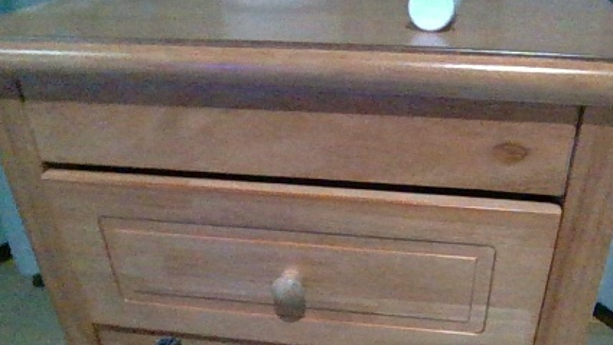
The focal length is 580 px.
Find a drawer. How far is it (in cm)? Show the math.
Pixel: (320, 267)
Opposite edges: (64, 250), (545, 285)
Span in pixels = √((545 − 64)² + (285 − 250)²) = 482 px
True span ≈ 38.6 cm
Distance = focal length × true span / span in pixels = 580 × 38.6 / 482 = 46.4 cm
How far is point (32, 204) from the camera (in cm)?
45.9
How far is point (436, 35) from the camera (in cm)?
36.6
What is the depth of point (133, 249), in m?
0.463
